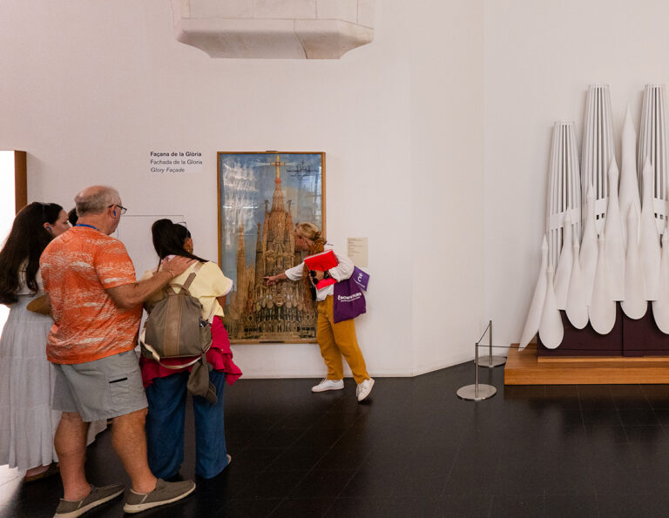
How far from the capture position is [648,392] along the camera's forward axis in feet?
17.5

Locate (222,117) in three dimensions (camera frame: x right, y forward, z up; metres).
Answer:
(-1.15, 5.94, 1.45)

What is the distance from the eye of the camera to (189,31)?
214 inches

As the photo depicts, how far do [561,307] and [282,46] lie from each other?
3837 mm

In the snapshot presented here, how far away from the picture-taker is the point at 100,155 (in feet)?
19.4

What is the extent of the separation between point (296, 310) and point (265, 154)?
64.7 inches

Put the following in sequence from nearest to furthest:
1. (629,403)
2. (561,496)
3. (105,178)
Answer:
(561,496)
(629,403)
(105,178)

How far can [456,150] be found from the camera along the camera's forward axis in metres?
6.46

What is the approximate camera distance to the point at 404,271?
6.00 meters

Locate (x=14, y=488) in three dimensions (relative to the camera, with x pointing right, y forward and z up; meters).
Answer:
(-2.02, 3.64, -1.45)

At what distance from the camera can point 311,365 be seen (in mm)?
6051

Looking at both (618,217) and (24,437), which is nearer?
(24,437)

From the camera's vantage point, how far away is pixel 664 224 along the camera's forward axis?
19.3 feet

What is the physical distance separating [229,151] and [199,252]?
3.57ft

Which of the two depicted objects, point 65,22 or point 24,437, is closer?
point 24,437

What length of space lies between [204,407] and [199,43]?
3702 mm

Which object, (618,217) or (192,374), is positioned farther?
(618,217)

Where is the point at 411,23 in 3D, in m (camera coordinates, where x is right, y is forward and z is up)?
(0.79, 5.91, 2.41)

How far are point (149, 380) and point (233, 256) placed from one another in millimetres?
2630

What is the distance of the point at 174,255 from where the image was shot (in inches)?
136

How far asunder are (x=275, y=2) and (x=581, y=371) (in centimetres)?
463

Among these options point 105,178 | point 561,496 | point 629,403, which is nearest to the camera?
point 561,496

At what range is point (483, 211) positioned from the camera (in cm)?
688
